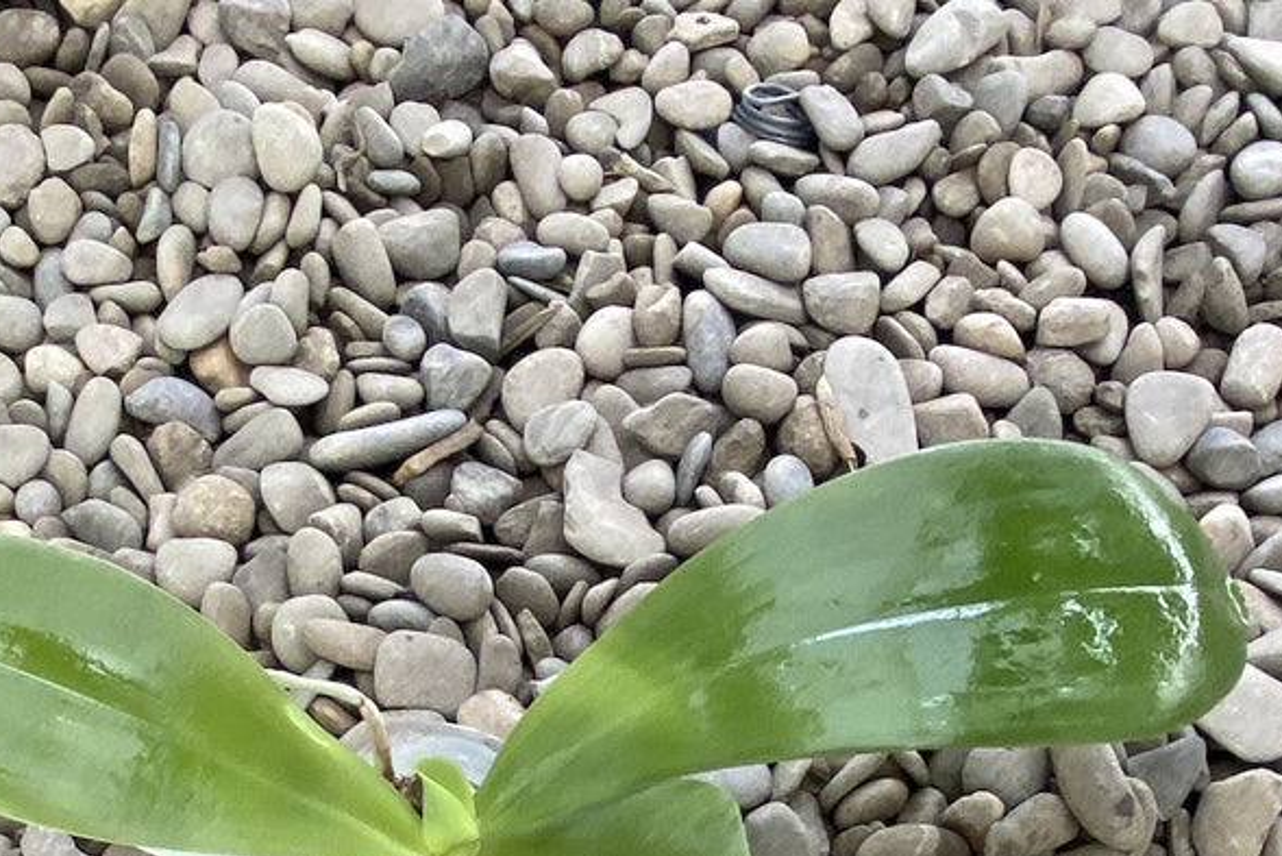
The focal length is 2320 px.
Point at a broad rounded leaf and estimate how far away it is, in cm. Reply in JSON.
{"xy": [897, 632], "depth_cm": 53.7}
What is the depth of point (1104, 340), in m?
0.738
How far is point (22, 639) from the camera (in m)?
0.544
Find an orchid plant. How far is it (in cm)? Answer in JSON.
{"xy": [603, 735], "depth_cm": 56.2}
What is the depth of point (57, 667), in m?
0.545
